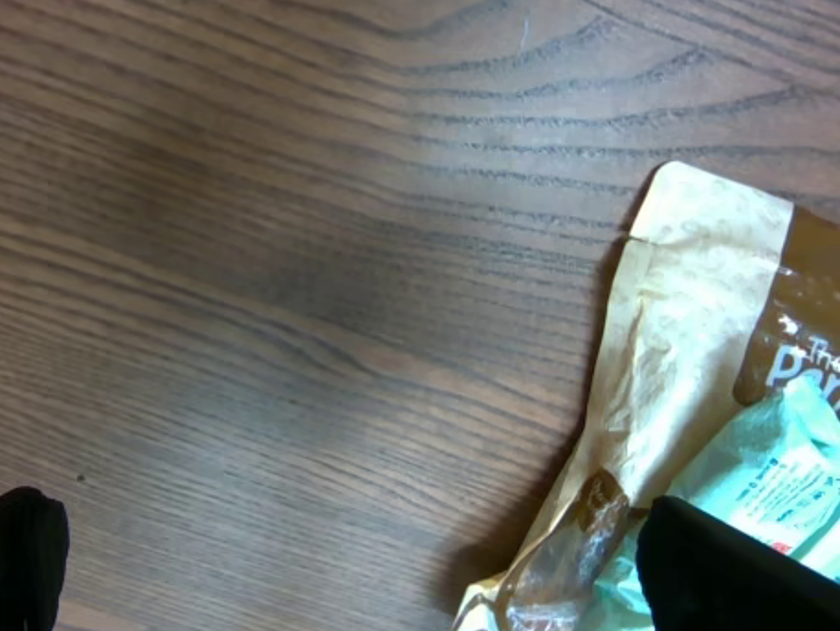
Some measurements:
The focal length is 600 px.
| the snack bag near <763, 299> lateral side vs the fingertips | Right |
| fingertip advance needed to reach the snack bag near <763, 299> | 0.101 m |
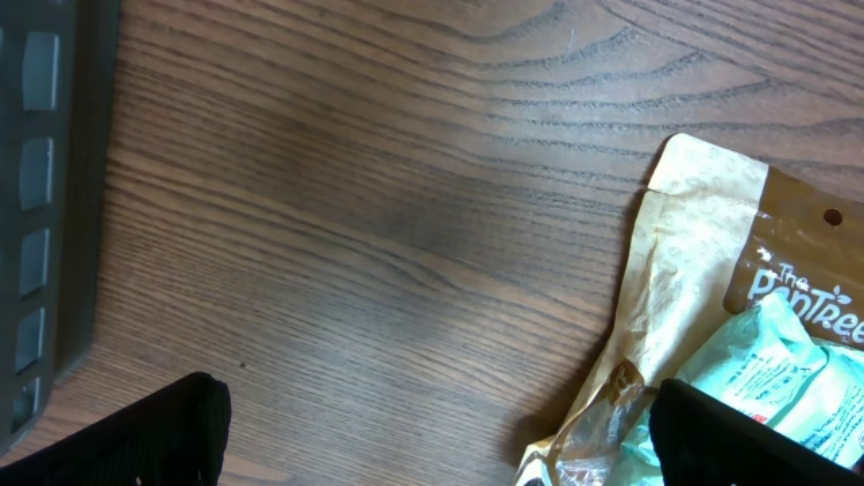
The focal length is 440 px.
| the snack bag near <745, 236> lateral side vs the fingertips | Right |
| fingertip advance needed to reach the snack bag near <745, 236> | 0.100 m |
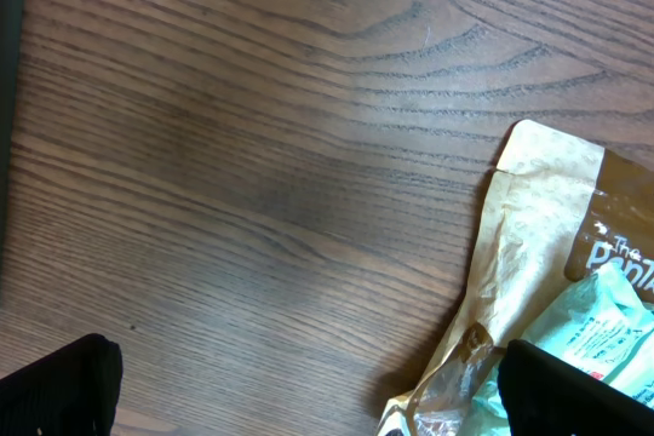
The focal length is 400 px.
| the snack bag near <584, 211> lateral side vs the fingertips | Right |
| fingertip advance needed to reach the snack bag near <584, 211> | 0.100 m |
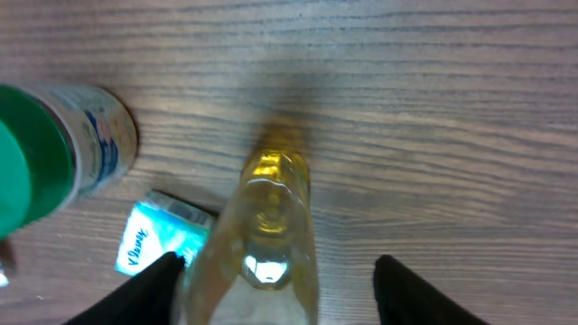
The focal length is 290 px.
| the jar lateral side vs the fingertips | Left |
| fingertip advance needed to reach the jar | 0.056 m |
